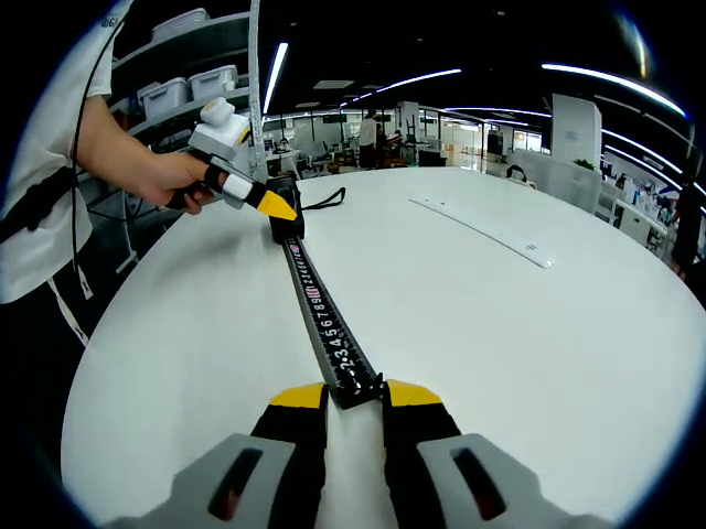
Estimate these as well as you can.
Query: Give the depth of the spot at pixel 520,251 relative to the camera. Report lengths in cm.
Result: Close to 25 centimeters.
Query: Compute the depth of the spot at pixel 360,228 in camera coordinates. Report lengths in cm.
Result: It's roughly 33 centimeters from the lens.
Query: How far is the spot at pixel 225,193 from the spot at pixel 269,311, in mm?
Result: About 169 millimeters, straight-line.
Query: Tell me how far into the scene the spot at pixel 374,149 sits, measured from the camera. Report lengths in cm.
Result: Maybe 397 centimeters.
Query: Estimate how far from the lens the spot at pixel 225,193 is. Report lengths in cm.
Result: I'd say 24 centimeters.
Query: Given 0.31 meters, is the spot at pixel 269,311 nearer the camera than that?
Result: Yes
